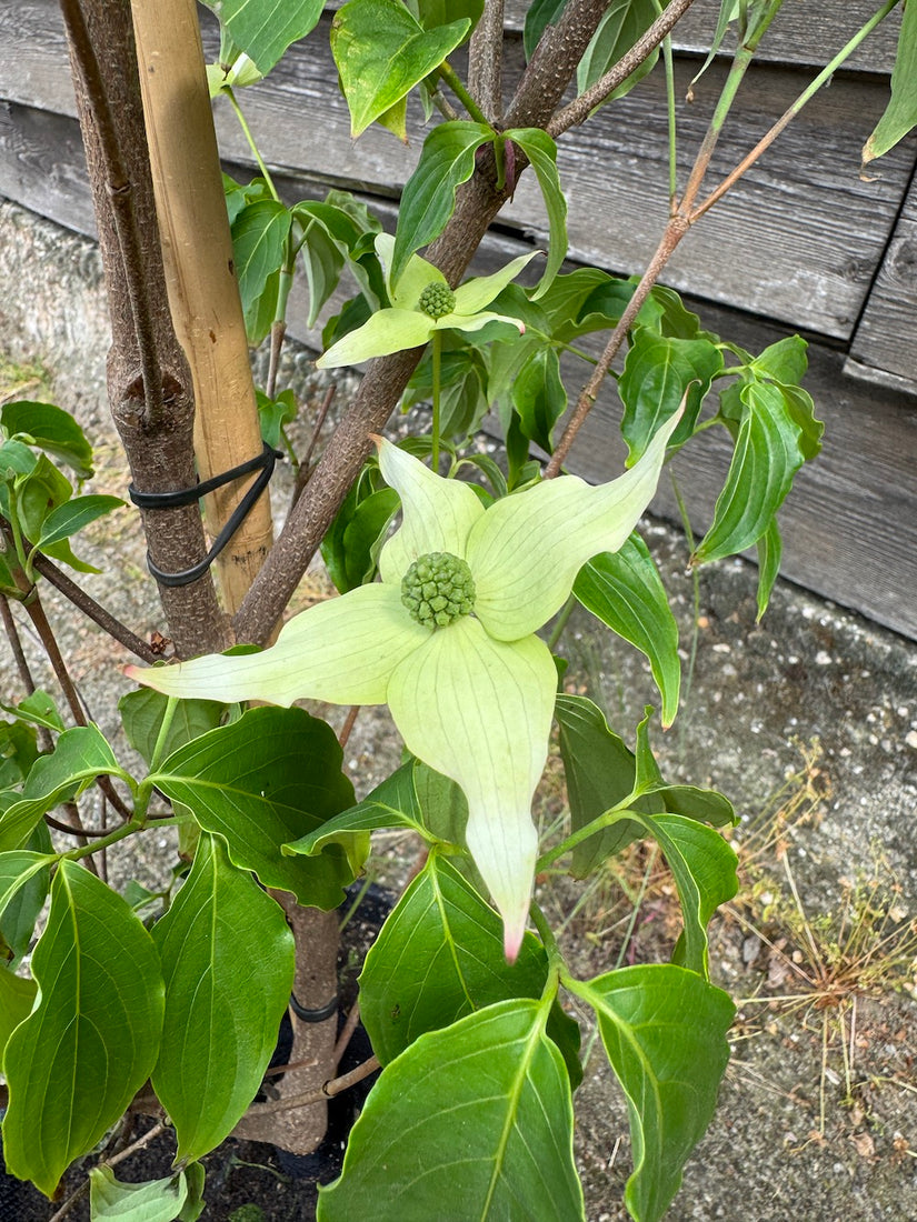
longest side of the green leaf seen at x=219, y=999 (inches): 3
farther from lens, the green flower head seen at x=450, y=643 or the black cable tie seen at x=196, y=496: black cable tie
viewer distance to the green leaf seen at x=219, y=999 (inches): 12
